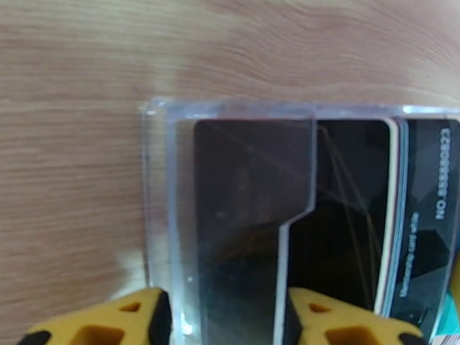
- How far forward until the jaws are level with the dark card at pixel 242,218 in mm?
- ~8 mm
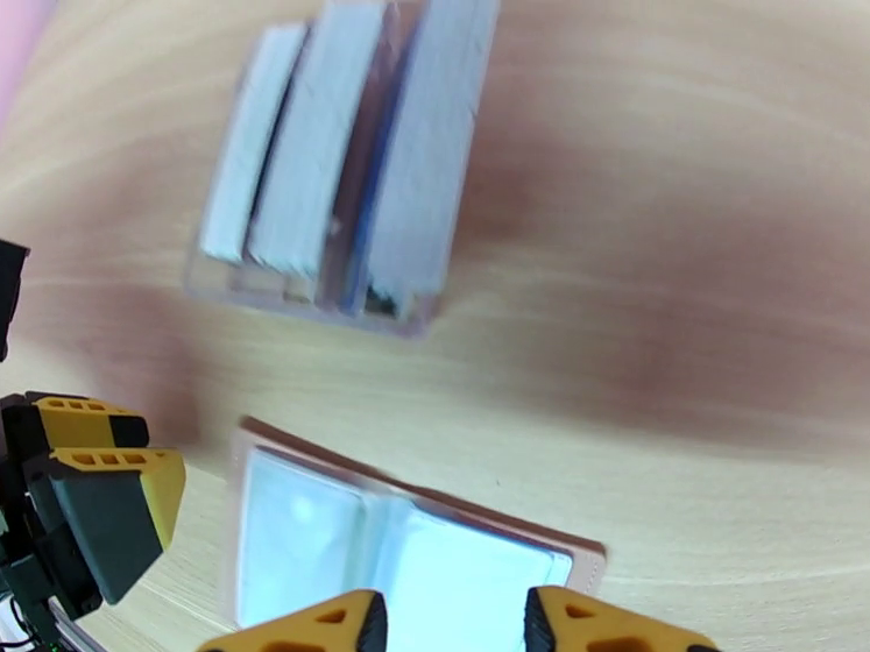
- How far forward until the jaws are level with the credit cards at pixel 317,163 in mm?
- ~66 mm
